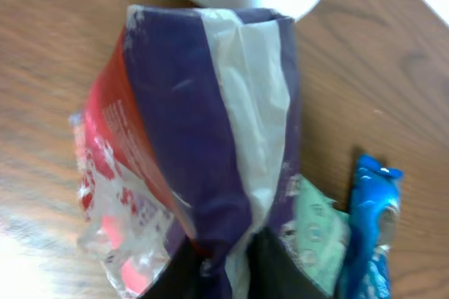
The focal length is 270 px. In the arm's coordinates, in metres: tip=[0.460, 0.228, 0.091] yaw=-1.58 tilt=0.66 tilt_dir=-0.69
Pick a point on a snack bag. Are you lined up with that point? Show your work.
Snack bag: at (186, 123)
Spot straight below the gripper: (221, 247)
Offset right in the picture ≈ -0.017 m
Offset up in the picture ≈ 0.042 m
Picture right, in the arm's axes = (cos(yaw), sin(yaw)) = (cos(-1.58), sin(-1.58)) = (-0.009, -1.000)
Picture up, in the arm's axes = (-sin(yaw), cos(yaw)) = (1.000, -0.009)
Move = offset right · picture right + offset up · picture up = -0.017 · (-0.009, -1.000) + 0.042 · (1.000, -0.009) = (0.042, 0.017) m
Goal = tip + move = (0.460, 0.228) + (0.042, 0.017) = (0.502, 0.245) m
Length of the move = √(0.042² + 0.017²) = 0.045 m
Lined up (within 0.02 m)? 0.045 ≥ 0.02, so no
